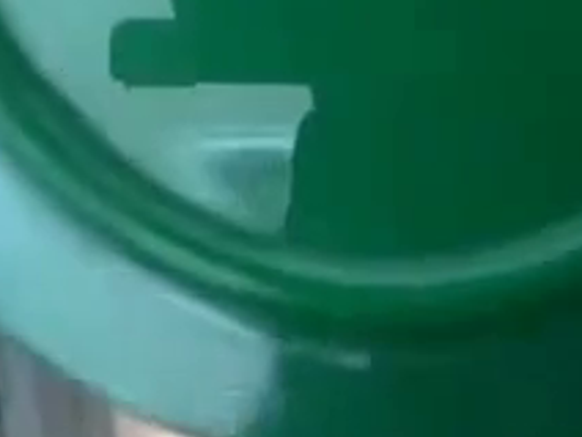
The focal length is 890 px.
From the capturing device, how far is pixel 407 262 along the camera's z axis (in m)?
0.051

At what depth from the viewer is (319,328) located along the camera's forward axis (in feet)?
0.172

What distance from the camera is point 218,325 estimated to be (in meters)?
0.054

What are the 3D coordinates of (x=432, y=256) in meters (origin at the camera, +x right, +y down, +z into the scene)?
(0.008, 0.002, 0.051)

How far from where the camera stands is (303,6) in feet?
0.159

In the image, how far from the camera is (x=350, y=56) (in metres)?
0.049

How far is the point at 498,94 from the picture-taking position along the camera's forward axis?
0.048m

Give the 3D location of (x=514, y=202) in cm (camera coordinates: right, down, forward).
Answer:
(1.2, -0.1, 4.9)

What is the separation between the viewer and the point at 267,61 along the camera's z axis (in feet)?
0.163

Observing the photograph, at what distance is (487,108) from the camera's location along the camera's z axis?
48 mm

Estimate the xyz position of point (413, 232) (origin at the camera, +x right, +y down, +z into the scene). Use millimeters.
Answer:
(7, 1, 51)

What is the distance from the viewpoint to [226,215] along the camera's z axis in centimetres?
5.3
